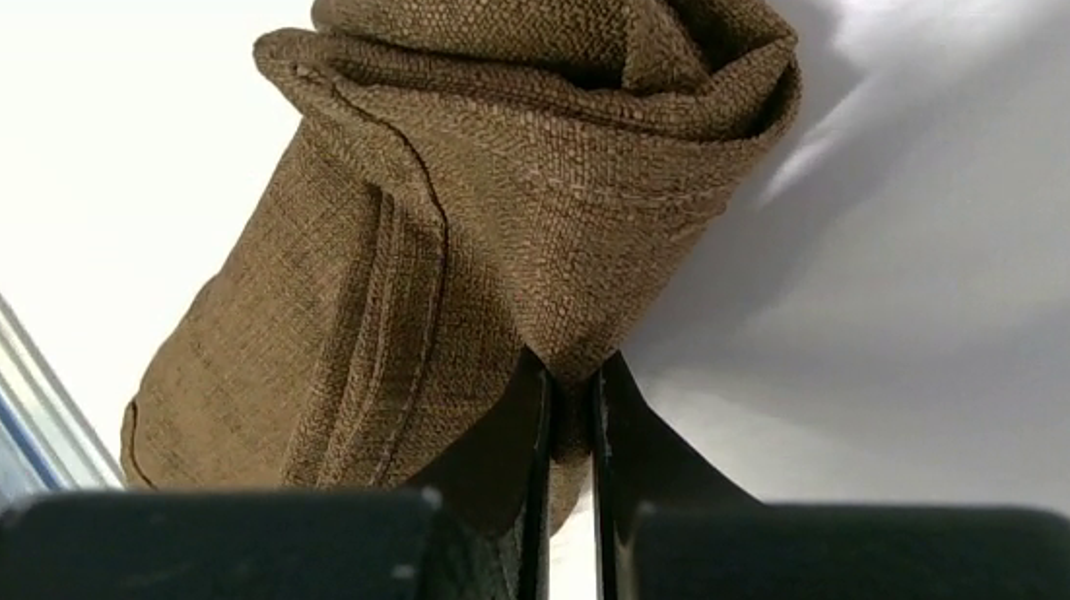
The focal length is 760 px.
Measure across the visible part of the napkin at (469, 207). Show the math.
Physical span ~ 8.2 cm
Edges: (255, 51), (632, 325)
Span in the image = sqrt((632 - 255)**2 + (325 - 51)**2) = 466 px
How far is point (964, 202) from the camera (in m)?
0.11
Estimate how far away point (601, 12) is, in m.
0.11
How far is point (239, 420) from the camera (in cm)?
19.6
